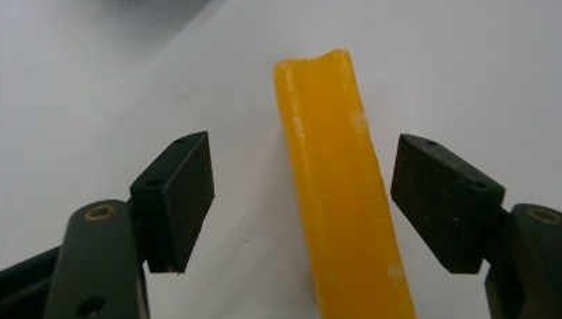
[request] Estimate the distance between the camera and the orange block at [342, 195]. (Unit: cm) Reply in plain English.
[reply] Its depth is about 10.1 cm.
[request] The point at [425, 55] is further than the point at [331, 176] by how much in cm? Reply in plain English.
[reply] Roughly 7.8 cm farther from the camera.
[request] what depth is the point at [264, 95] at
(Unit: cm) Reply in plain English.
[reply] Depth: 18.0 cm.
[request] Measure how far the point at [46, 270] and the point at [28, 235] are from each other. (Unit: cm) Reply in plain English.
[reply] The distance is about 13.9 cm.
